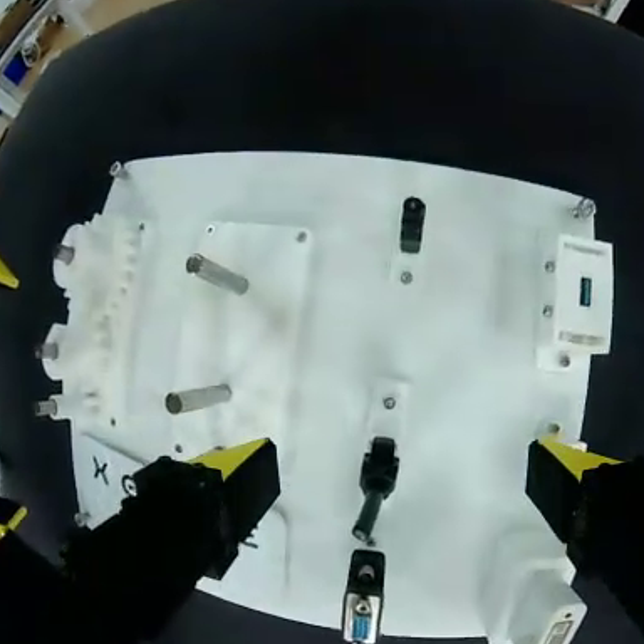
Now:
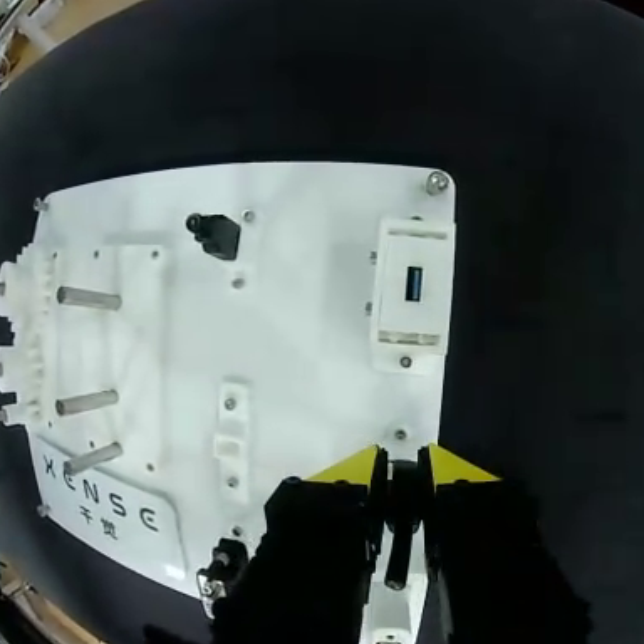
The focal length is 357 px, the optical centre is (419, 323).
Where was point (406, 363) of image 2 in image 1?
[565, 362]
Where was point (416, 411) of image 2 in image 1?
[566, 407]
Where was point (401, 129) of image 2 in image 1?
[542, 156]
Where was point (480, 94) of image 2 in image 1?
[598, 134]
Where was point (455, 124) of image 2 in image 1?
[583, 158]
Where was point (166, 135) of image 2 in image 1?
[292, 118]
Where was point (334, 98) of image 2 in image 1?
[478, 115]
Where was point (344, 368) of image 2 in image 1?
[509, 366]
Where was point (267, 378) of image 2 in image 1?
[430, 374]
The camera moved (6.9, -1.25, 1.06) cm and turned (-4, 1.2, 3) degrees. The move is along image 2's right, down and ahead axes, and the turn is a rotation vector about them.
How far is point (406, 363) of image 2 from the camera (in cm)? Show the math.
In image 1: (565, 362)
Lens distortion: too large to triangulate
Depth ≈ 14.7 cm
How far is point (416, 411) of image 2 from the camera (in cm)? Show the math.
In image 1: (566, 407)
Lens distortion: too large to triangulate
Depth ≈ 14.7 cm
